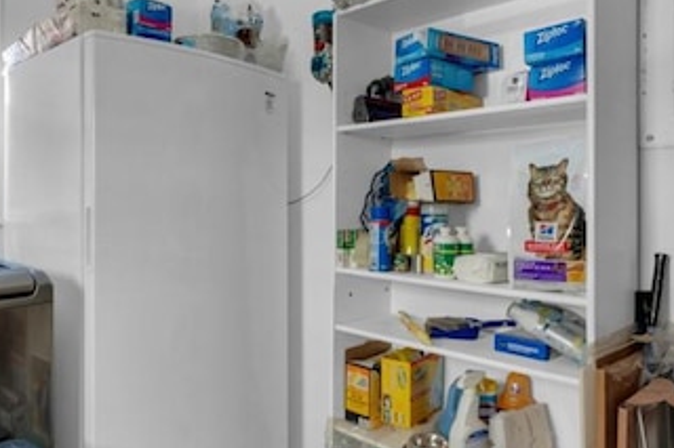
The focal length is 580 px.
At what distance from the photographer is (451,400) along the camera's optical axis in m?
1.84

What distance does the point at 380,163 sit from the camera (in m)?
2.05

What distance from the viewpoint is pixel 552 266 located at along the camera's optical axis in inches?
60.0

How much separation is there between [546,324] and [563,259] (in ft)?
0.64

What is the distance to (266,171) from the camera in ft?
7.25

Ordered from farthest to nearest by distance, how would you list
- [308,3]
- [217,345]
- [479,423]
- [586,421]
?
[308,3] > [217,345] > [479,423] > [586,421]

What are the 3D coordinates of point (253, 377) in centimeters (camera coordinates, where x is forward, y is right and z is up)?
(218, -32, -57)

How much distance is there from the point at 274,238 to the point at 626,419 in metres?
1.30

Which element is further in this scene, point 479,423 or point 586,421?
point 479,423

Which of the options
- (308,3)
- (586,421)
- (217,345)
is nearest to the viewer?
(586,421)

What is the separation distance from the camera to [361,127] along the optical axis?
1842mm

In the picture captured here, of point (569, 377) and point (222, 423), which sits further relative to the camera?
point (222, 423)

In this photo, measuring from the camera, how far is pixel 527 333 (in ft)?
5.50

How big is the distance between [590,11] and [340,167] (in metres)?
0.85

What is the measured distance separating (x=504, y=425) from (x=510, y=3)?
1225 mm

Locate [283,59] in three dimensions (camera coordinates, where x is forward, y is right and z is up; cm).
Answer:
(247, -24, 72)

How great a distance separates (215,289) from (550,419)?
44.0 inches

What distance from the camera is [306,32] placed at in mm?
2423

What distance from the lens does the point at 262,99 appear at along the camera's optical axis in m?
2.17

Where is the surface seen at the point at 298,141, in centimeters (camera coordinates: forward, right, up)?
(248, -18, 36)

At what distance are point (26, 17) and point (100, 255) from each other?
1269 millimetres

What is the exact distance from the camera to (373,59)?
2.00 metres
